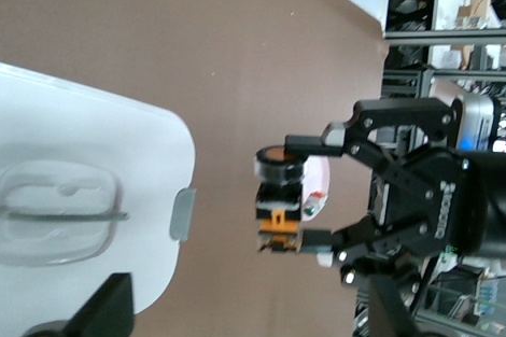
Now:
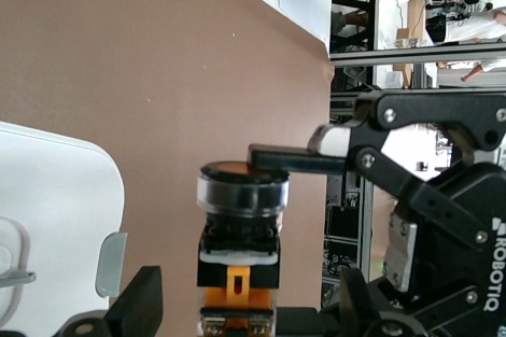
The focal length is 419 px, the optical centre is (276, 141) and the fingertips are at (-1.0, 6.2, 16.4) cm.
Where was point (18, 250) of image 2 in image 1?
[114, 195]
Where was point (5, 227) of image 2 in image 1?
[106, 176]
